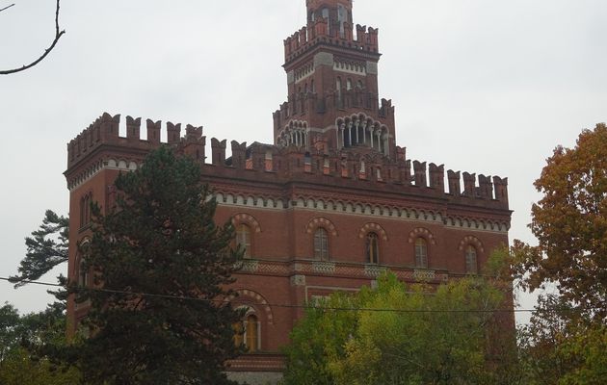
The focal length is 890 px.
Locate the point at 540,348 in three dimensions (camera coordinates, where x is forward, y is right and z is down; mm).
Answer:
(24828, 6598, 4367)

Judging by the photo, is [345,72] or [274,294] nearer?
[274,294]

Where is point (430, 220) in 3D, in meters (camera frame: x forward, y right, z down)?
(39.53, 5.63, 1.26)

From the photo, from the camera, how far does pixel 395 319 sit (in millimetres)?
27422

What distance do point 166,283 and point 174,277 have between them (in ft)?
1.08

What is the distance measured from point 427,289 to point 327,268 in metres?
4.91

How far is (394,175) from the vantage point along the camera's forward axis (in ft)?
129

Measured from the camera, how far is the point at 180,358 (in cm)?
2470

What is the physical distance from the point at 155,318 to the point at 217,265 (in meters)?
3.40

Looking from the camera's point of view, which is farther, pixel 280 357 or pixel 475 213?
pixel 475 213

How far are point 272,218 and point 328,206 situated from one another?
2.49 m

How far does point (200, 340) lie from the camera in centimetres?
2564

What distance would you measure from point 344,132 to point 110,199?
17.2m

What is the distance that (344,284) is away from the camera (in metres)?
36.6

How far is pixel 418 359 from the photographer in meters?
26.2

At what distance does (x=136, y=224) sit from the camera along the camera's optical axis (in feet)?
82.7

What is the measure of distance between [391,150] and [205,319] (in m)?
24.8

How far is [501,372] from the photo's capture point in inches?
977

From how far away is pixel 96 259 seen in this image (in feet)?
82.5

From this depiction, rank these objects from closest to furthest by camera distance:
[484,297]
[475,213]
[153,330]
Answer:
[153,330]
[484,297]
[475,213]

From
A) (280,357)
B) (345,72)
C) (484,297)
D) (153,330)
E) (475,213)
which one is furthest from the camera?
(345,72)

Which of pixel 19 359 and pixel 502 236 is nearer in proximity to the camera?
pixel 19 359

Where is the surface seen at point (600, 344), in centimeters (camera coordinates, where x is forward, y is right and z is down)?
(2253, 752, 384)
